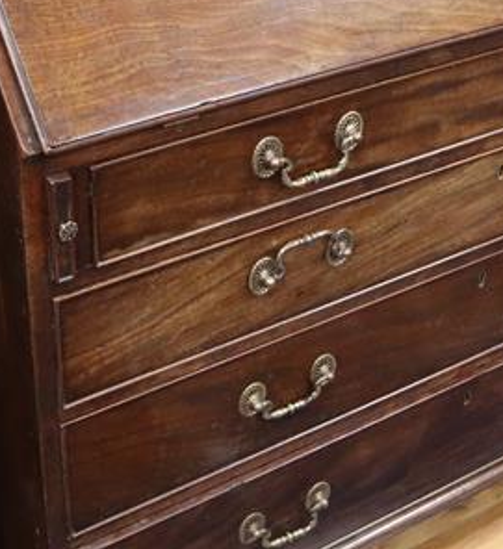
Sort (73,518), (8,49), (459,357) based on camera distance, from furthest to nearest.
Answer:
1. (459,357)
2. (73,518)
3. (8,49)

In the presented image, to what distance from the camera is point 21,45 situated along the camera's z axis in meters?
1.11

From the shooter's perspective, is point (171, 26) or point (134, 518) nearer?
point (171, 26)

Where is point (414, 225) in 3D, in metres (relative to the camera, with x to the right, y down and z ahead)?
(0.20, -0.06, 1.46)

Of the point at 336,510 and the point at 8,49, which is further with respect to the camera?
the point at 336,510

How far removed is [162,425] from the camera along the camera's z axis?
140cm

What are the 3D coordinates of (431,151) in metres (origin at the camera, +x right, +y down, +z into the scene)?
(0.21, -0.14, 1.41)

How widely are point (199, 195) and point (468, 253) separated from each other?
1.50 ft

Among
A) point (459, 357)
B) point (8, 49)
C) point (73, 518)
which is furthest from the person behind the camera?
point (459, 357)

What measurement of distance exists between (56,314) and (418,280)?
1.64ft

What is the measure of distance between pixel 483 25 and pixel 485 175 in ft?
0.74

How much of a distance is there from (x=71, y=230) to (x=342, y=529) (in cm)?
73

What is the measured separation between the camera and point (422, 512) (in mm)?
1782

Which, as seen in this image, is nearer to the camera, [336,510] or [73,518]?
[73,518]

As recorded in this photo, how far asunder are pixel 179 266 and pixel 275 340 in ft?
0.66

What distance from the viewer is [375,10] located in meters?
1.28

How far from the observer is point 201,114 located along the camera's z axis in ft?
3.85

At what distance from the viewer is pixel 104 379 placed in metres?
1.31

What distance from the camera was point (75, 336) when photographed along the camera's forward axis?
1.26 metres

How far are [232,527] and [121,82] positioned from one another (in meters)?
0.66

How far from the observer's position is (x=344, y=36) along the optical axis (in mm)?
1254

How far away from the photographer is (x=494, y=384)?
175cm

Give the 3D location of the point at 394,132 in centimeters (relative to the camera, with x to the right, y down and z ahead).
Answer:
(16, -16, 136)
